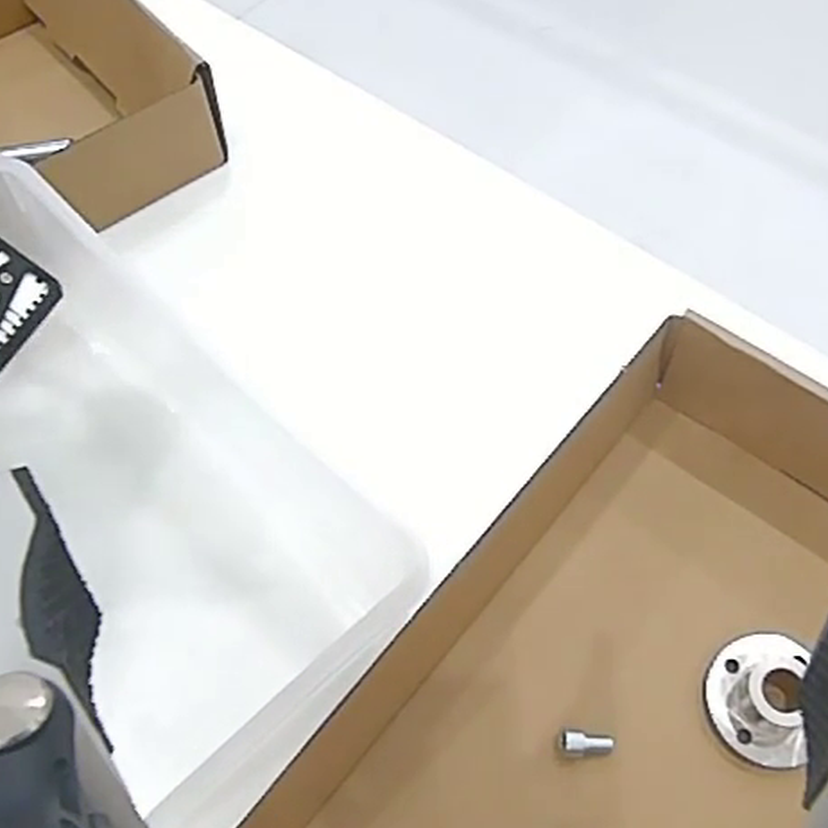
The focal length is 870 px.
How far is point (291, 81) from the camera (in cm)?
54.7
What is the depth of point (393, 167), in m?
0.510
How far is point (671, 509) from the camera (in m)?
0.396
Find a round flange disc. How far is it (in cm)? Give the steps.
Position in the image: (753, 692)
Edge pixels: (751, 765), (756, 632)
Apparent size = √((756 − 751)² + (765 − 632)²) = 133 px
True size ≈ 5.1 cm
Depth = focal length × true size / apparent size = 870 × 5.1 / 133 = 33.4 cm
